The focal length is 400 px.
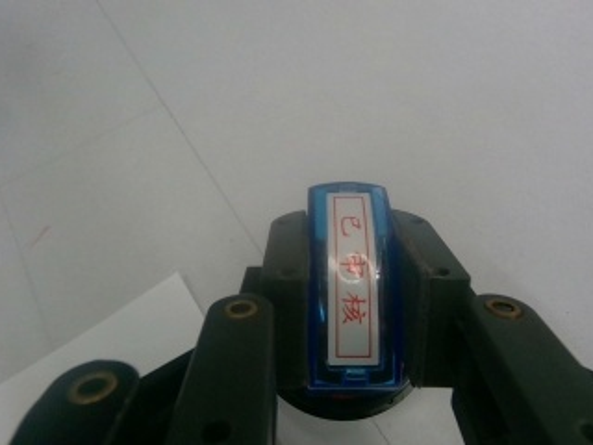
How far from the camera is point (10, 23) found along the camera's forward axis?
10.29 inches

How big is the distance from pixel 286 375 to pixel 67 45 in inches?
10.17

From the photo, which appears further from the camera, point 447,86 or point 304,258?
point 447,86

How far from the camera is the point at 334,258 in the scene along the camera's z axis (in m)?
0.090

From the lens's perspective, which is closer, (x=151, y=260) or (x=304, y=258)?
(x=304, y=258)

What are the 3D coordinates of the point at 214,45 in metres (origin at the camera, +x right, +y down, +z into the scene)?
(-0.048, -0.104, 0.238)

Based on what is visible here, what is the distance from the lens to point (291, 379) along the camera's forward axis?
79 millimetres

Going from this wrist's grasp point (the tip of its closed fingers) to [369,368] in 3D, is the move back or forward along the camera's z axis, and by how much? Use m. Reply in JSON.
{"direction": "back", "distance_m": 0.028}

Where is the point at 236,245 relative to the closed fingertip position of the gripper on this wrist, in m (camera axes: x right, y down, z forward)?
(-0.039, 0.004, 0.068)

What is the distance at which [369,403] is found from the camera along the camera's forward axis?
0.133 meters

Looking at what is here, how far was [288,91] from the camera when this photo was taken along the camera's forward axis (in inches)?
8.57

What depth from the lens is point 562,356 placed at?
0.058 meters

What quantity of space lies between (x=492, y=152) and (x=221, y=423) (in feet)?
0.604

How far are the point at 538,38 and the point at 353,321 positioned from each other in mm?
223

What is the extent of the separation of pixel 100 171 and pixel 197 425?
0.607ft

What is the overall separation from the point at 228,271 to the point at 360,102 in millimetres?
111

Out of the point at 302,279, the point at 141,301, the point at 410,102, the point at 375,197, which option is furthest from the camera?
the point at 410,102

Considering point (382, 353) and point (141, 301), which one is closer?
point (382, 353)

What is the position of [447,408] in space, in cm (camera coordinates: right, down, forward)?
(5.4, 6.7, 14.3)

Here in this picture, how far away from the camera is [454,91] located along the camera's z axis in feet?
0.684

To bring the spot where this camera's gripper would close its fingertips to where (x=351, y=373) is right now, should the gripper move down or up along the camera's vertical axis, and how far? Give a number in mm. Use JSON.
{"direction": "down", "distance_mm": 25}

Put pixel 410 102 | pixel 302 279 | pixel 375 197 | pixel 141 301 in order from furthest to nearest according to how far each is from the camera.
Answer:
1. pixel 410 102
2. pixel 141 301
3. pixel 375 197
4. pixel 302 279

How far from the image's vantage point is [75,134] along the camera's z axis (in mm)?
217

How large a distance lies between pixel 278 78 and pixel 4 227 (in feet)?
0.508

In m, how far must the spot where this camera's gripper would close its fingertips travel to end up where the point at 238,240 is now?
0.079

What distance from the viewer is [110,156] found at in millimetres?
208

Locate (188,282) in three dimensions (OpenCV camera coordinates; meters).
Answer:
(-0.046, 0.026, 0.174)
